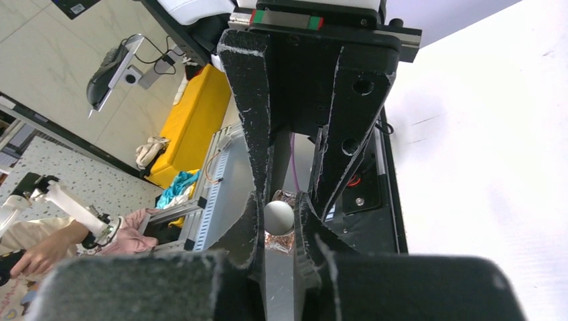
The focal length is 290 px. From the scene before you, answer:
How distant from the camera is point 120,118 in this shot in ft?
7.949

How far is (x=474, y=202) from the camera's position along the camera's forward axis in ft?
1.282

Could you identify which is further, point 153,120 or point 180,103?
point 180,103

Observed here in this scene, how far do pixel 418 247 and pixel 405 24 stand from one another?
48.2cm

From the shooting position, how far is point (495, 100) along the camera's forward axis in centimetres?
45.3

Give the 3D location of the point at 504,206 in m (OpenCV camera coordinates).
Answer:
(0.283, 0.056, 0.368)

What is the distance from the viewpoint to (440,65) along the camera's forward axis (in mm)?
562

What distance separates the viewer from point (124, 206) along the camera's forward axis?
2.323m

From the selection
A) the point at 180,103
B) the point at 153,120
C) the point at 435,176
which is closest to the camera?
the point at 435,176

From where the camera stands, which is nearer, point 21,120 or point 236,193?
point 236,193

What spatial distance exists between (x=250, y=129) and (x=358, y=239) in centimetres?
37.1

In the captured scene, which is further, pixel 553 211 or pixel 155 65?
pixel 155 65

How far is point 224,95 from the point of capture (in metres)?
3.025

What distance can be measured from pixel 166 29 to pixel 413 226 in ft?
1.488

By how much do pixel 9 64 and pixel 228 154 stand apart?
2.032m

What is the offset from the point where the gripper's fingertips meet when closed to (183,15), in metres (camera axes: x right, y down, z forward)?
(-0.131, -0.210, 0.224)

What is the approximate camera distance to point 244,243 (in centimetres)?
8.2

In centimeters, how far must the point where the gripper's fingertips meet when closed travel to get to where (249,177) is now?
60.3

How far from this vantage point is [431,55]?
1.945ft

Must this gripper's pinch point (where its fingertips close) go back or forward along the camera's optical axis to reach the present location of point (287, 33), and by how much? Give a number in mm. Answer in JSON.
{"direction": "back", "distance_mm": 36}

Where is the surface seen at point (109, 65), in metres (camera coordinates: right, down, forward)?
(-0.365, -0.204, 0.597)

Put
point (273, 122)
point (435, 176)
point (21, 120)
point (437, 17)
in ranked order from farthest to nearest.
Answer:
point (21, 120)
point (437, 17)
point (435, 176)
point (273, 122)

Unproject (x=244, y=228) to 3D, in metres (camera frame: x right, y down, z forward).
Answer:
(-0.013, 0.021, 0.093)

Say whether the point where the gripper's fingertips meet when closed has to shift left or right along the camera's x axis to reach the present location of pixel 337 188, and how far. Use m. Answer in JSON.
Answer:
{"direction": "right", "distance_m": 0.030}

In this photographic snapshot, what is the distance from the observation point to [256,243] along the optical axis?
81 mm

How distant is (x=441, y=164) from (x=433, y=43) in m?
0.309

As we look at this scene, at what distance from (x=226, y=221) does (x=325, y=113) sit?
59.1 centimetres
